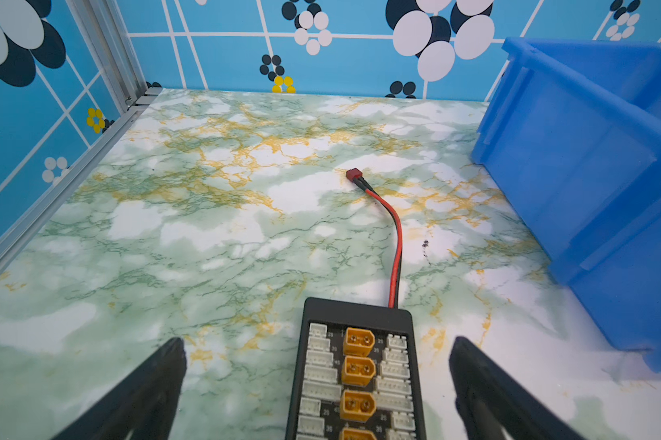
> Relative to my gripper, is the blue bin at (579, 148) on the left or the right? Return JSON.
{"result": "right"}
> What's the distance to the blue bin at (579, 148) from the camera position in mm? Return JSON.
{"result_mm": 194}
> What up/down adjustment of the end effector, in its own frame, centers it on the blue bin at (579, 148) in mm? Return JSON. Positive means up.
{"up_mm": 31}
